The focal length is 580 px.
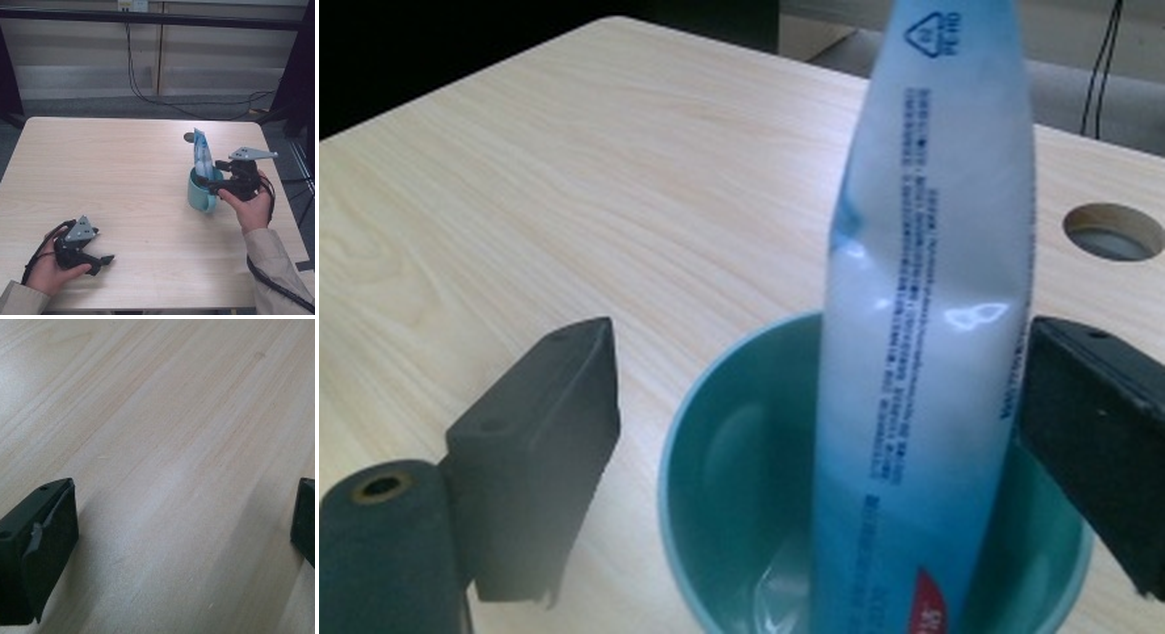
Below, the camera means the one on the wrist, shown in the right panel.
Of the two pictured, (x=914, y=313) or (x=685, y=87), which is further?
(x=685, y=87)

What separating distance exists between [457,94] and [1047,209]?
0.508 metres

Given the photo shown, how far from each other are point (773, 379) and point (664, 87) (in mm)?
398

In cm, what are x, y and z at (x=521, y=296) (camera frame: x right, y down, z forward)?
(-12.2, -1.1, 32.4)

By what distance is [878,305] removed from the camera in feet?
0.388

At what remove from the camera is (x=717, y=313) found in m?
0.295

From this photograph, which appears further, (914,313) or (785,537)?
(785,537)

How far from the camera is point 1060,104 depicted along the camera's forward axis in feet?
4.432

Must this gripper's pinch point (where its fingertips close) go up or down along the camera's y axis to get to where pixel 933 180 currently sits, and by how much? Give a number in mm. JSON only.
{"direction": "up", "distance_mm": 31}

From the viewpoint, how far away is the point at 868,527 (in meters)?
0.126

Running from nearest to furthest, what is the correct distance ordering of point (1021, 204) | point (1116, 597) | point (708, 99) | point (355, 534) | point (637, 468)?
point (355, 534) → point (1021, 204) → point (1116, 597) → point (637, 468) → point (708, 99)

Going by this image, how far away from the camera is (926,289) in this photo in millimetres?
113

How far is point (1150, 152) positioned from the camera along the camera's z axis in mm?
1294

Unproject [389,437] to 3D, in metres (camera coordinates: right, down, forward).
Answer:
(-0.161, 0.055, 0.268)

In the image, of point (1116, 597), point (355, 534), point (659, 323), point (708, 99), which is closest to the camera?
point (355, 534)

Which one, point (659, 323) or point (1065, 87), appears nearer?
point (659, 323)

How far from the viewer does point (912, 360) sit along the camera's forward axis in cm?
11.6

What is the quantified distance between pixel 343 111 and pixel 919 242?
2.800 feet

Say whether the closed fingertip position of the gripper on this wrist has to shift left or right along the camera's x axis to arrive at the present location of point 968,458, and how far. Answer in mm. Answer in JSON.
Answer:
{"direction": "right", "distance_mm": 32}

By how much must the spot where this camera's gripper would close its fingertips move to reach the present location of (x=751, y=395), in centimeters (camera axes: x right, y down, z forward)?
(-1.1, 1.4, 4.1)

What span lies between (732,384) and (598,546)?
11.2 cm

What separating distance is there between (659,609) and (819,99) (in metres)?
0.371

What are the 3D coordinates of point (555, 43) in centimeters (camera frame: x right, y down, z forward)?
(-19.0, -28.0, 59.4)

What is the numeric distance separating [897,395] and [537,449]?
0.075m

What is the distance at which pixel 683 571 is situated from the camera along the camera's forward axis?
105 millimetres

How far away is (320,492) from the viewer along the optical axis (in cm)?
25.2

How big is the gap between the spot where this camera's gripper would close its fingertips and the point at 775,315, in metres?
0.177
